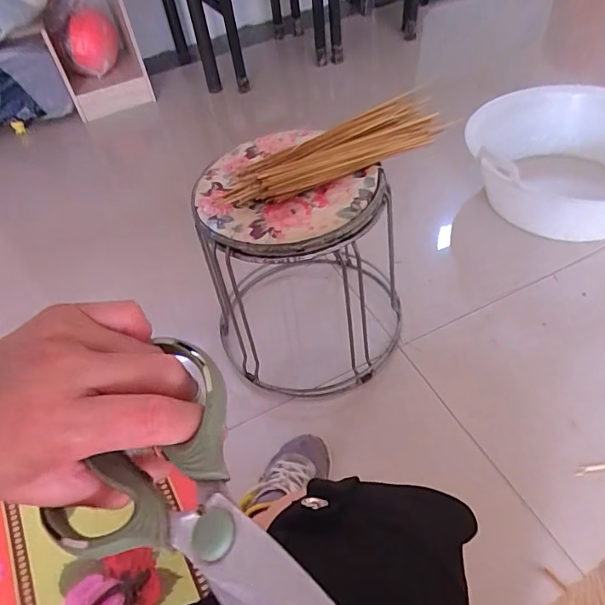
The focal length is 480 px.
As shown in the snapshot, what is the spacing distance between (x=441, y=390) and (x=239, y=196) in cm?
47.6

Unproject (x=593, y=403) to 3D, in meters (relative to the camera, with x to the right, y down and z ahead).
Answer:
(0.474, 0.164, 0.777)

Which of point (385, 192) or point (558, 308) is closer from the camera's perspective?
point (385, 192)

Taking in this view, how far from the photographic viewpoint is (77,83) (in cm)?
175.9

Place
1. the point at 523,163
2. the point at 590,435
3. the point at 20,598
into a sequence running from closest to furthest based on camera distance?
the point at 20,598 < the point at 590,435 < the point at 523,163

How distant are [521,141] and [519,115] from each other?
68 mm

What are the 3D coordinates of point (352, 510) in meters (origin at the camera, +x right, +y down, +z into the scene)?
(0.030, 0.124, 0.283)

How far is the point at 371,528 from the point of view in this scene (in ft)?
0.896

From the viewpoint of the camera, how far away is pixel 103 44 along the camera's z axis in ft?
5.118

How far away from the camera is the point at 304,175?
2.258ft

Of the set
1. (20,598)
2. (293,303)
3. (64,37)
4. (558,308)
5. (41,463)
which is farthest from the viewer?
(64,37)

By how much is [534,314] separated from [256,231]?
0.584 metres

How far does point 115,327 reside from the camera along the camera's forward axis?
0.231 meters

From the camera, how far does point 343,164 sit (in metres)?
0.710

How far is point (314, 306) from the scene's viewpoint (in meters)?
1.066

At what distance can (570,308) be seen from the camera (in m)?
0.929

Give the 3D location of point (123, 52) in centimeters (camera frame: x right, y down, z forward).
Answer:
(-62.5, -87.5, 167.0)

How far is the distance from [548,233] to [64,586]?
113.9 centimetres

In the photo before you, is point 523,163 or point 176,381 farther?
point 523,163

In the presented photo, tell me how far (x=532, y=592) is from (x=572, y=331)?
0.461 m

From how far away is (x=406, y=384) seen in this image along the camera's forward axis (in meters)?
0.853

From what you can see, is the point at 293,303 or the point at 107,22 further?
the point at 107,22

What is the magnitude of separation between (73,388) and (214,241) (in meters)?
0.495
